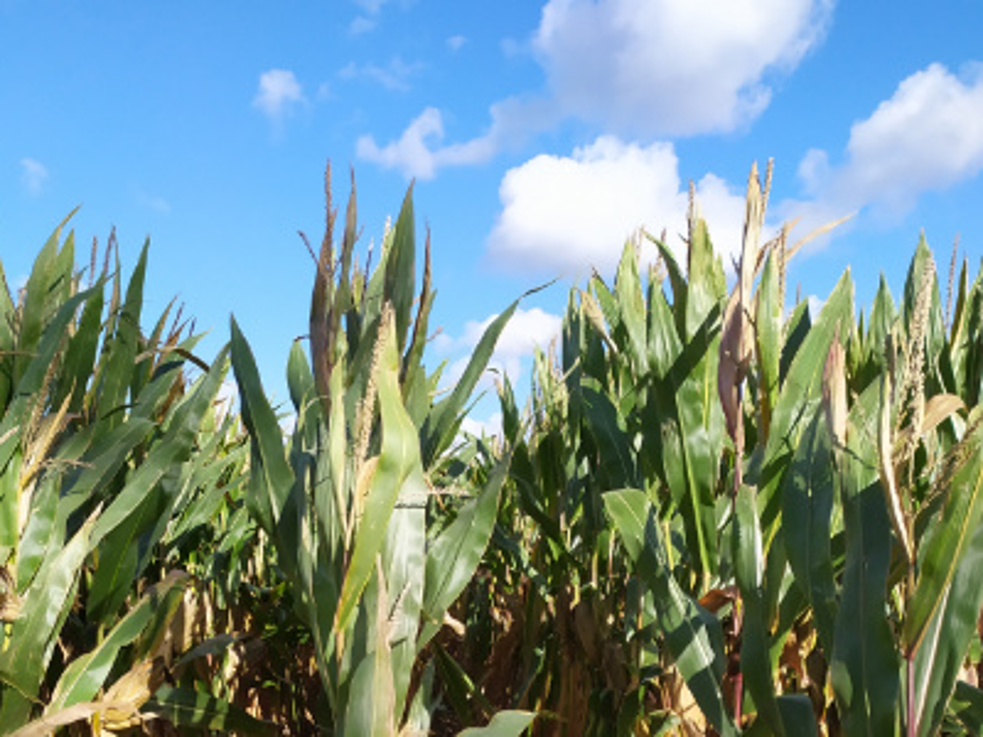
Check whether the point at x=812, y=499 lies at a greater depth than the point at x=79, y=470. Reply YES or NO. NO
Based on this photo, what's the distance between the green corn leaf at pixel x=382, y=480 and the point at x=812, y=499? Use a full sentence. The actual distance between the green corn leaf at pixel x=382, y=480 and the point at x=812, y=499 is close to 0.73 metres.
How far is the green corn leaf at pixel x=382, y=480 from where the picture was taken? Use a full sentence. The depth of the green corn leaf at pixel x=382, y=480 is 2.68 metres.
